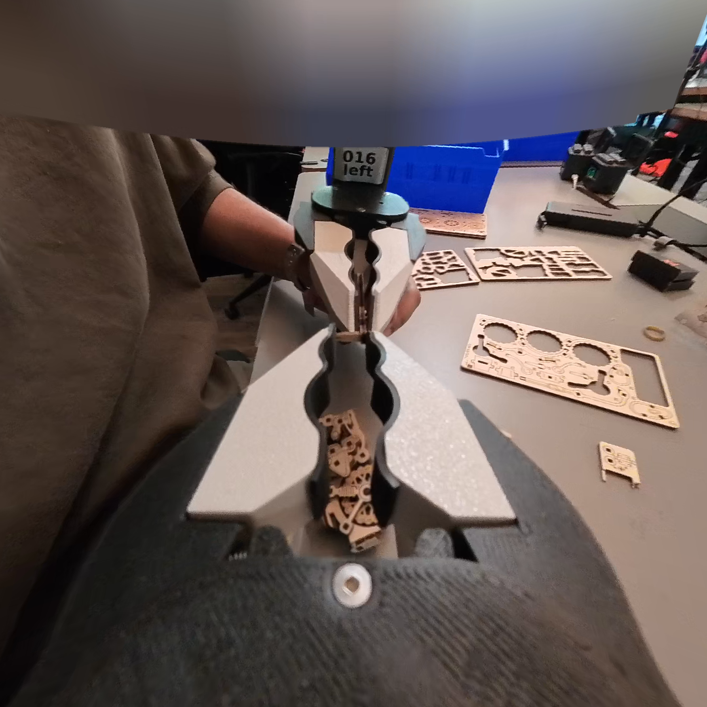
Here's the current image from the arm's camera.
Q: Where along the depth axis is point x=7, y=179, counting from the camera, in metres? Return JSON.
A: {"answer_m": 0.155}
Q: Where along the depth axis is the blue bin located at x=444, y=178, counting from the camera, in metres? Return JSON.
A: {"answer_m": 0.540}
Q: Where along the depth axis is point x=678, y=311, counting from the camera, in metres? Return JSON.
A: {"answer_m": 0.362}
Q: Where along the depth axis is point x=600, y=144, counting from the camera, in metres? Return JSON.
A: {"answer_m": 0.690}
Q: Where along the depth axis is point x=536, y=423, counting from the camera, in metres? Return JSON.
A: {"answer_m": 0.254}
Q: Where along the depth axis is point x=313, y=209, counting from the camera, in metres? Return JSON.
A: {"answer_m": 0.234}
